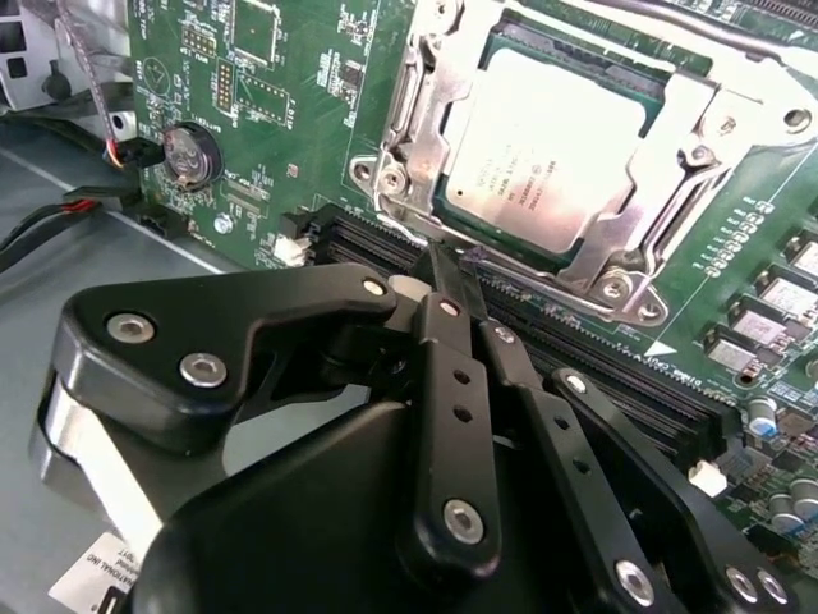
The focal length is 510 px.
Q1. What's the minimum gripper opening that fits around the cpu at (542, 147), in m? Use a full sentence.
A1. The cpu at (542, 147) has a width of 0.044 m.

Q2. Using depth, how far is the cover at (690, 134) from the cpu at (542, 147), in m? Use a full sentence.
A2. The distance of the cover at (690, 134) from the cpu at (542, 147) is about 0.032 m.

